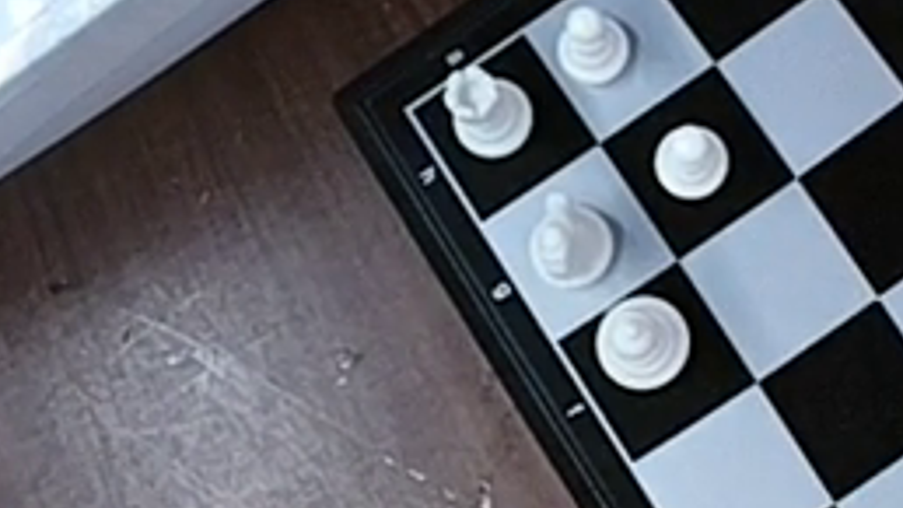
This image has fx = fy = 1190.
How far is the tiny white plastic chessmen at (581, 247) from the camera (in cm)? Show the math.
Real span ≈ 1.8 cm
Edge pixels: (534, 228), (612, 259)
Span in pixels = √((612 - 534)² + (259 - 228)²) = 84 px
Distance = focal length · real span / span in pixels = 1190 · 1.8 / 84 = 25.5 cm
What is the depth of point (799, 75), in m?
0.250
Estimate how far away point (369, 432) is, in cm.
27.6
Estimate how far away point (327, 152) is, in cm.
29.7
